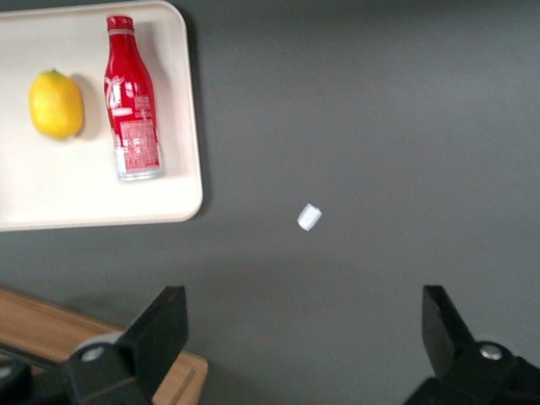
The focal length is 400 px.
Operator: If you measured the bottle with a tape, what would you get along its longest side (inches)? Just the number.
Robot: 7.5
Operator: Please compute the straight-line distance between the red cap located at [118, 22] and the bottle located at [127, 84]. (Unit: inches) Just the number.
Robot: 2.8
